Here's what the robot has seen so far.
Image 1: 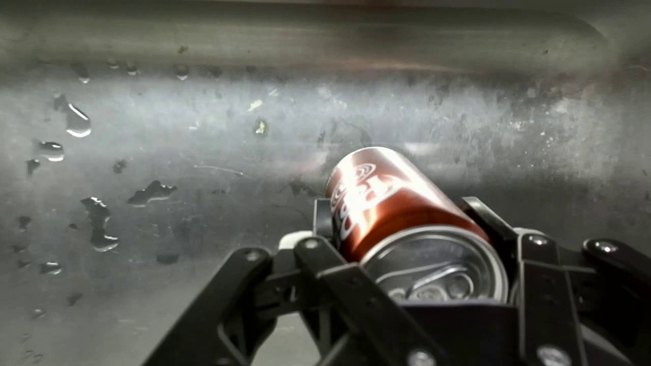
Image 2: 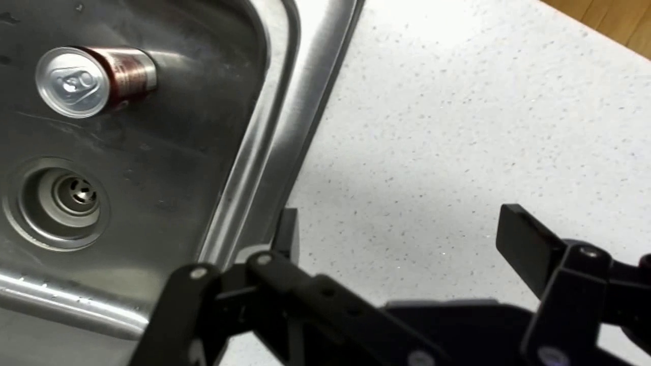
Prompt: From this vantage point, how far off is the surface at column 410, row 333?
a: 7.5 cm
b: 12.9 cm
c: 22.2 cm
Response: a

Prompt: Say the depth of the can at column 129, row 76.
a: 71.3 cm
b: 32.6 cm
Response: b

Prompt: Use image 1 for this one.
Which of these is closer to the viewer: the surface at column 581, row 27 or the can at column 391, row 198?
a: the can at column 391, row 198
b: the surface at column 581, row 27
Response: a

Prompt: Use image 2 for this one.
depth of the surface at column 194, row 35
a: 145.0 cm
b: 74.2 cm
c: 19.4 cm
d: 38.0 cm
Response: d

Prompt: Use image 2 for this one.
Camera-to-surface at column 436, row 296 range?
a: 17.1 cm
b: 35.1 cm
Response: b

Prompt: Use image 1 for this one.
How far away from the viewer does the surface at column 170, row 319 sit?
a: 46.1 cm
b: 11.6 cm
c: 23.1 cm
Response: c

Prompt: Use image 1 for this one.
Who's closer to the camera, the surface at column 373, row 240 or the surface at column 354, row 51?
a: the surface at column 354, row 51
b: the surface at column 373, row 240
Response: b

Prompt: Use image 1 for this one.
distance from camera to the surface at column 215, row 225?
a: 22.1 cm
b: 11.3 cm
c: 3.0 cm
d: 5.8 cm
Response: a

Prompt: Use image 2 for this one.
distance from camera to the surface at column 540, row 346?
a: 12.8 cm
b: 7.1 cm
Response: b

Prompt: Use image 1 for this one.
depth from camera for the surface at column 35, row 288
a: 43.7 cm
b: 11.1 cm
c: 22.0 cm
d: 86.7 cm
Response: c

